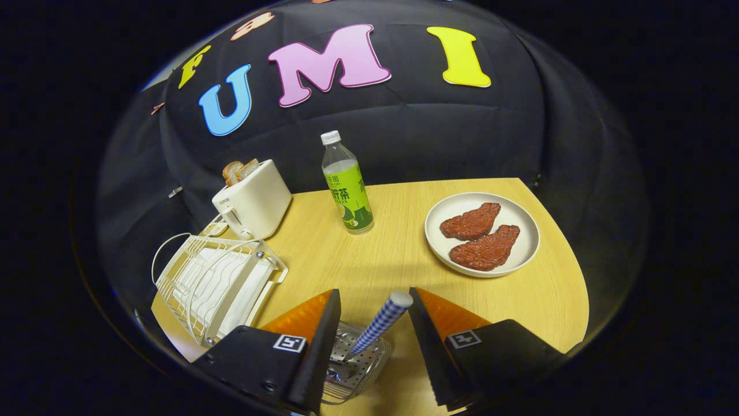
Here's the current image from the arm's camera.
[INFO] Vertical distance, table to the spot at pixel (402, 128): 15.0 cm
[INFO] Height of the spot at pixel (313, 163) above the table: 8.9 cm
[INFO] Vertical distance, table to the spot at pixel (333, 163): 16.1 cm
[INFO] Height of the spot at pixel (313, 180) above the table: 2.0 cm
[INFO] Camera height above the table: 24.6 cm
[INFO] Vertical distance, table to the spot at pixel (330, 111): 25.9 cm
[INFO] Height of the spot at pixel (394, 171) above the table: 0.0 cm
